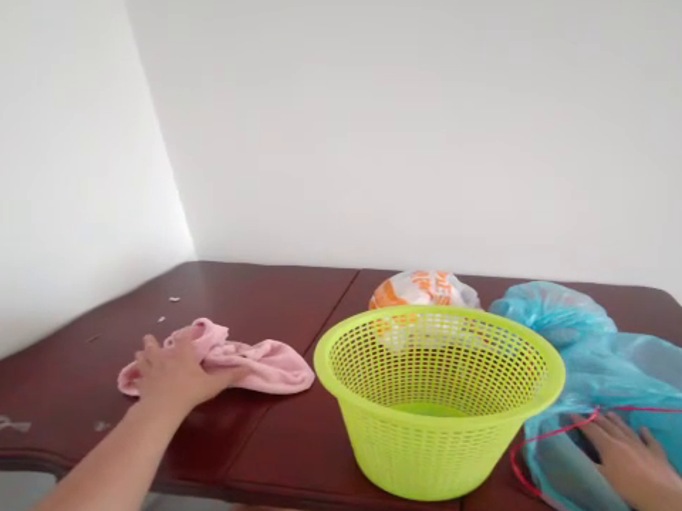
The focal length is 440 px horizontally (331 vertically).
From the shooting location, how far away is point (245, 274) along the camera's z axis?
1306 millimetres

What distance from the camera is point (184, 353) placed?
2.121 feet

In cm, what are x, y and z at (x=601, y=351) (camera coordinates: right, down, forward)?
(40.4, 19.8, 62.6)

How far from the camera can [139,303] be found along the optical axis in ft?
3.649

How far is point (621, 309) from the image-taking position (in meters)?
1.000

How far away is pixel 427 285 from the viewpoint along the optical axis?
2.678 ft

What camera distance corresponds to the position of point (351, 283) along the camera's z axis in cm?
121.9

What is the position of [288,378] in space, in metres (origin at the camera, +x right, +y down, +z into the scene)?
(-0.083, 0.265, 0.694)

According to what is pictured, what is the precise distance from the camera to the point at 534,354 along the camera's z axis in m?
0.449

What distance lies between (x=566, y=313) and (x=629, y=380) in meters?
0.226

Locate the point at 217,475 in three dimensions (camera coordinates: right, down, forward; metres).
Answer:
(-0.165, 0.394, 0.567)

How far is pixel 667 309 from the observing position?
984mm

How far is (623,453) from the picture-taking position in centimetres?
48.1
